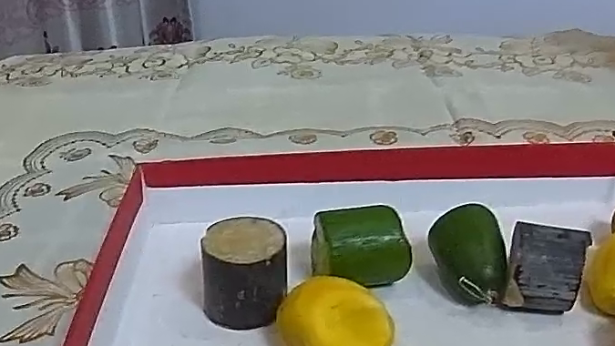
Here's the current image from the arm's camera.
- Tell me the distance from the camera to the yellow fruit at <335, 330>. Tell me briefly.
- 9.4 in or so.
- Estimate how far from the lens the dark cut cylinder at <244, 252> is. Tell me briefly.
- 10.4 in from the camera.
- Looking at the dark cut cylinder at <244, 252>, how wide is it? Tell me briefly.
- Close to 1.3 in.
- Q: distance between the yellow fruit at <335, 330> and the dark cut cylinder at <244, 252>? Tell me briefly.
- Around 1.9 in, point to point.
